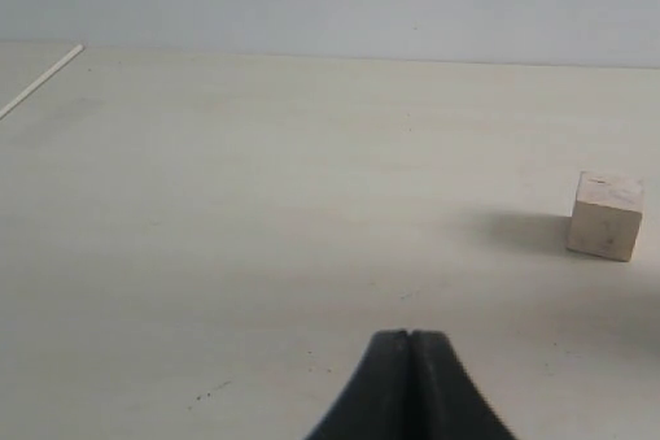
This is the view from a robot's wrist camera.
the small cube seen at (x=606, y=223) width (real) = 4 centimeters.
